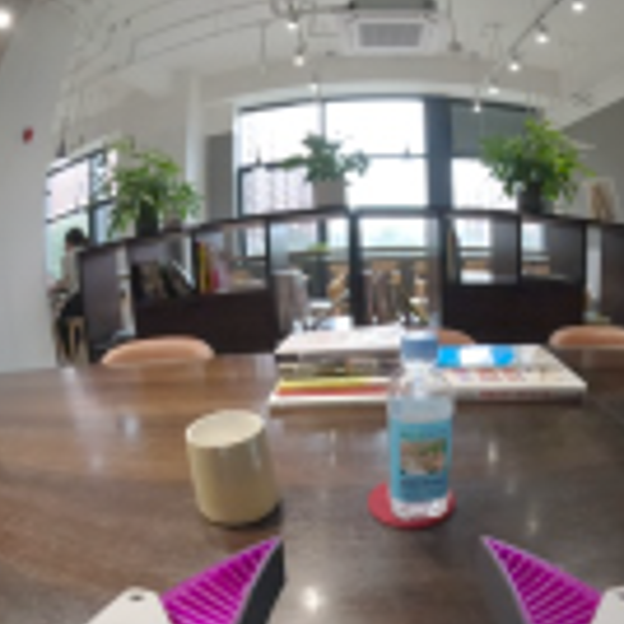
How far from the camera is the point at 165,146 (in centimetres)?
564.8

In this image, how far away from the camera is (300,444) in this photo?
20.48 inches

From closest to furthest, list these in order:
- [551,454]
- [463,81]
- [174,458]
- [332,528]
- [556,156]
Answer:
[332,528] < [551,454] < [174,458] < [556,156] < [463,81]

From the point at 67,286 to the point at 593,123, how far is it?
6.345 metres

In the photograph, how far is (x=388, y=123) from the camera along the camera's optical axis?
5918 mm

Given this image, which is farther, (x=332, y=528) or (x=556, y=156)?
(x=556, y=156)

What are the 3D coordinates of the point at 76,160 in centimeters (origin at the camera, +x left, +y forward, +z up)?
(440.9, 614.3, 298.1)

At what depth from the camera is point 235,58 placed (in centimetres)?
514.1

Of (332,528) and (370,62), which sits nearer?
(332,528)

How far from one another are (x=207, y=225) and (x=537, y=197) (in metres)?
1.583

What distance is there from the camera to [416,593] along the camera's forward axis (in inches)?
9.52

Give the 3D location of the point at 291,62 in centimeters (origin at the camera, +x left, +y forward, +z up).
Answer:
(48.7, 550.1, 396.0)

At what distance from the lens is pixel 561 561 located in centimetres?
23.8

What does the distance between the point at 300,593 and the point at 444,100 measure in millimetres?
6883

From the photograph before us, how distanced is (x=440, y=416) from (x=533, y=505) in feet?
0.479

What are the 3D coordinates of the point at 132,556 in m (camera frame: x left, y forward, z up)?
(0.180, 0.305, -0.216)

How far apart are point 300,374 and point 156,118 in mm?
6403

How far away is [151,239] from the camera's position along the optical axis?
1894 mm

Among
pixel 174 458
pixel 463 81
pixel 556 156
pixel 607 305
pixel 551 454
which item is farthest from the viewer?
pixel 463 81

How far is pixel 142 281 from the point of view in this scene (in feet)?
6.389

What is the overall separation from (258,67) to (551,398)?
6.597 metres

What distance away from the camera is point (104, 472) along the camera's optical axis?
46.9 centimetres
